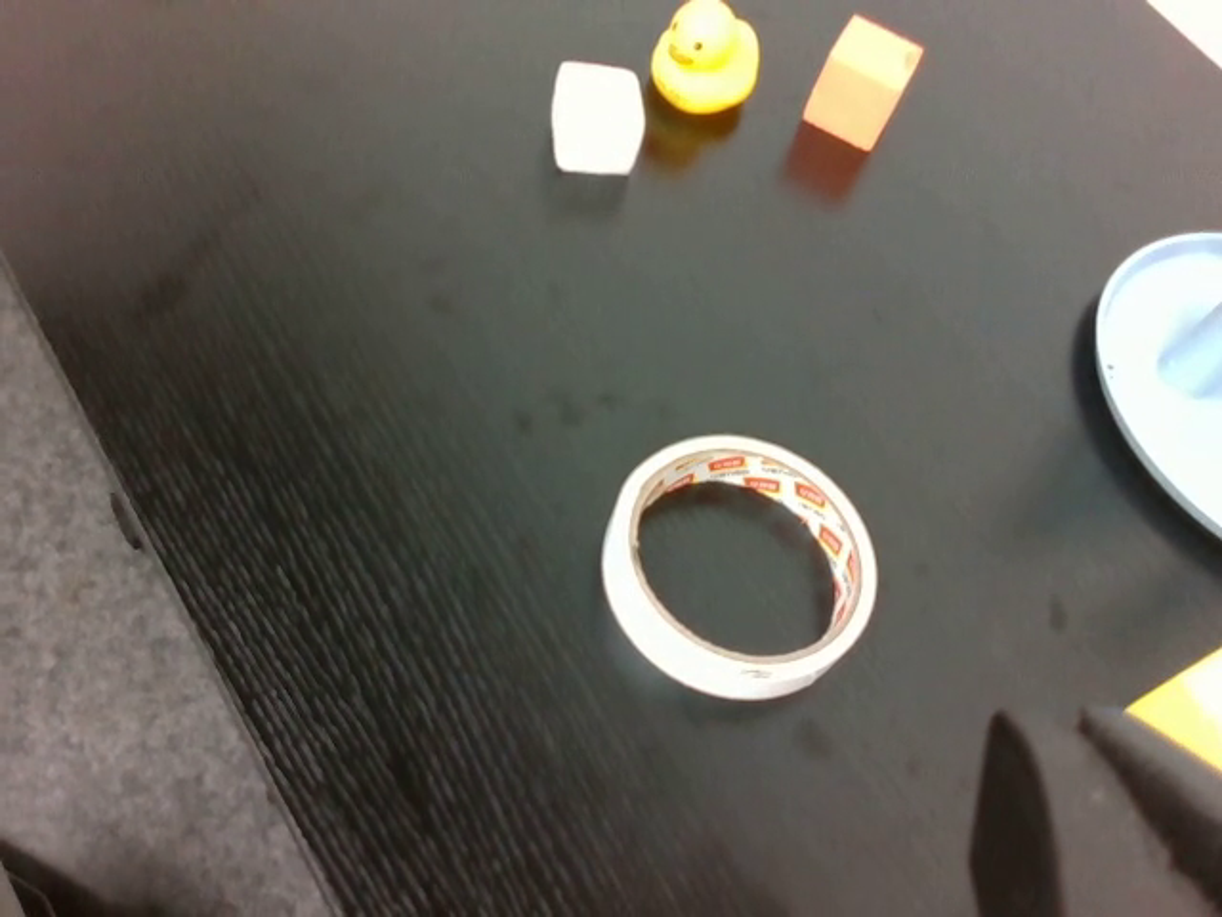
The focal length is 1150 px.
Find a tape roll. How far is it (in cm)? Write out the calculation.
Position in the image: (770, 469)
Endpoints: (637, 468), (833, 664)
Size in pixels = sqrt((833 - 637)^2 + (664 - 468)^2) = 277 px
Real size ≈ 8.0 cm
Distance from the camera = focal length * real size / size in pixels = 1150 * 8.0 / 277 = 33.2 cm
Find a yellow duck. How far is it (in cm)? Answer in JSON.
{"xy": [707, 58], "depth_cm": 45.3}
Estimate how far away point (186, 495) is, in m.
0.34
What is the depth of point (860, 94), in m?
0.46
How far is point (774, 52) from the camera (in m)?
0.51
